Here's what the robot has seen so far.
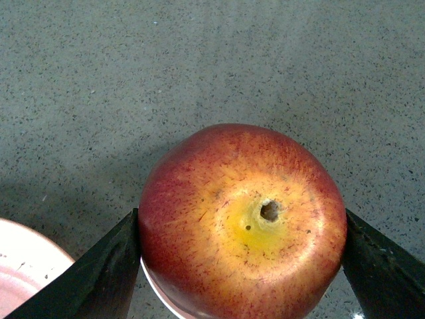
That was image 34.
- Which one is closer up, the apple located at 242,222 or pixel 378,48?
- Comparing the apple located at 242,222 and pixel 378,48, the smaller distance from the camera belongs to the apple located at 242,222.
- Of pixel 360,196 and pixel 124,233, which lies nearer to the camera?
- Of pixel 360,196 and pixel 124,233, the shallower in depth is pixel 124,233.
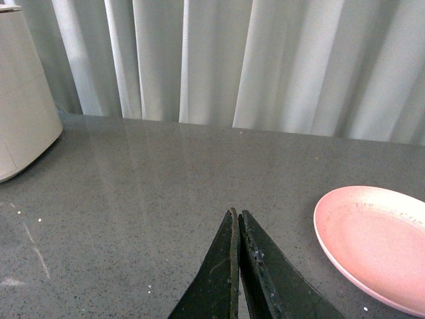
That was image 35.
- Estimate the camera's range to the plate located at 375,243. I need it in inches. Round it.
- Measured from the camera, the plate located at 375,243 is 15 inches away.
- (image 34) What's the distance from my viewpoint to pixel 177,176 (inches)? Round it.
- From where the picture was taken, pixel 177,176 is about 3 inches away.
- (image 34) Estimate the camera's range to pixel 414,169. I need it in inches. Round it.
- The camera is separated from pixel 414,169 by 9 inches.
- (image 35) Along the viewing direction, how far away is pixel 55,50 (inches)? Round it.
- From where the picture was taken, pixel 55,50 is about 28 inches away.
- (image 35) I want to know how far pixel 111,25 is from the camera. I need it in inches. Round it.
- Pixel 111,25 is at a depth of 24 inches.
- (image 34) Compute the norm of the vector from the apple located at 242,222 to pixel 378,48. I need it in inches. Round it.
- Taking depth into account, the apple located at 242,222 and pixel 378,48 are 12 inches apart.
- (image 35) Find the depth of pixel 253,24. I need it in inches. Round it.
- Pixel 253,24 appears at a camera distance of 22 inches.
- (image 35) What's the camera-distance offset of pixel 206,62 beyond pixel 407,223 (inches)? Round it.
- How much farther pixel 206,62 is than pixel 407,223 from the camera: 8 inches.
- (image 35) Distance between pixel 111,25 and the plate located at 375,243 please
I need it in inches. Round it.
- The 3D distance between pixel 111,25 and the plate located at 375,243 comes to 27 inches.
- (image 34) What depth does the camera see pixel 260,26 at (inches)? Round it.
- The camera sees pixel 260,26 at a depth of 11 inches.
